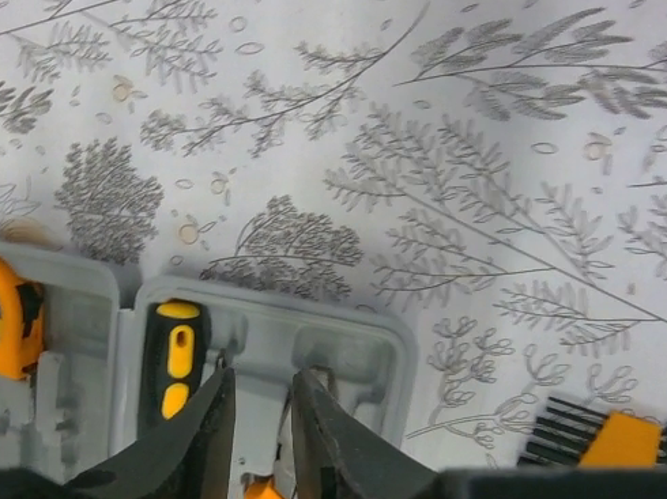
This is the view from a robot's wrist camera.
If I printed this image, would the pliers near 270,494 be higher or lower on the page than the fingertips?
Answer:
lower
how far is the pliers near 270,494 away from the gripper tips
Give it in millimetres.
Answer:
96 millimetres
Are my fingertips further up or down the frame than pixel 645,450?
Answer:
up
